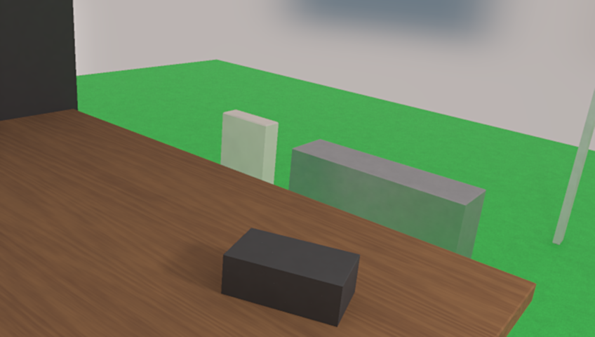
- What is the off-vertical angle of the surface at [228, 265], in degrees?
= 0
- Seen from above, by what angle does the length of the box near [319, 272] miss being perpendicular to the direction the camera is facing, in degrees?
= 20
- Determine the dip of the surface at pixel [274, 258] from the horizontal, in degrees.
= 0
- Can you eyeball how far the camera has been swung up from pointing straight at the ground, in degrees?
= 70
